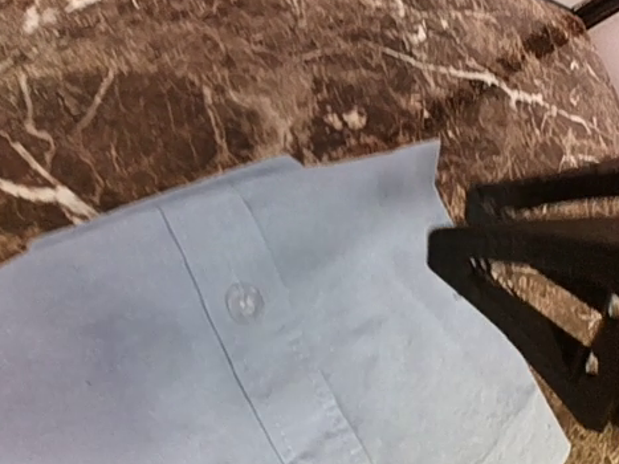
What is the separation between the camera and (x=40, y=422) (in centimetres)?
12.7

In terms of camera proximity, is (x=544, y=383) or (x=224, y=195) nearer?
(x=224, y=195)

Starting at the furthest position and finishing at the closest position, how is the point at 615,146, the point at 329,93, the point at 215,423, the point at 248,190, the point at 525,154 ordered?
the point at 615,146, the point at 525,154, the point at 329,93, the point at 248,190, the point at 215,423

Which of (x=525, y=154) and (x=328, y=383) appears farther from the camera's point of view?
(x=525, y=154)

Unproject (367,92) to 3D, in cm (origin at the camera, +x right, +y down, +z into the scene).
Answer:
(3.3, -8.2, 25.7)

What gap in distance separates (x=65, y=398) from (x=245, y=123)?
144mm

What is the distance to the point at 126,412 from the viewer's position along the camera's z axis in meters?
0.143

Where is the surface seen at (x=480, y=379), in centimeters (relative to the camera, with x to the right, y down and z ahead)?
(9.4, 8.0, 22.8)

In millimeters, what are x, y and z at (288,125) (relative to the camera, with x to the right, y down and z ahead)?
(-11, -53, 224)

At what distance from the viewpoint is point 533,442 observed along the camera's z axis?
23.6cm

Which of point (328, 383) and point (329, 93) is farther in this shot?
point (329, 93)

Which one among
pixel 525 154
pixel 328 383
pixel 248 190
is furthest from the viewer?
pixel 525 154

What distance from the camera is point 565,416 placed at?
26.5 cm

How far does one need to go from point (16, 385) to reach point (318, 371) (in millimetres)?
118

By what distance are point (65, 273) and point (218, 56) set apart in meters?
0.130

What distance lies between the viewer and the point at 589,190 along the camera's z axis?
0.429ft

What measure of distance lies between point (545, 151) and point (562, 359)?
272 mm

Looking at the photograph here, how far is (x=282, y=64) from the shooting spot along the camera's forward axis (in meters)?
0.234

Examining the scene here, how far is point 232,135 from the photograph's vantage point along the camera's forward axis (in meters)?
0.208

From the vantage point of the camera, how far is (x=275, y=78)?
0.750 ft

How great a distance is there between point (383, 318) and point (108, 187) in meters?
0.137

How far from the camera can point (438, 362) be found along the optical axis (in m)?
0.218

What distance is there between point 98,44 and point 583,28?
22.74 inches
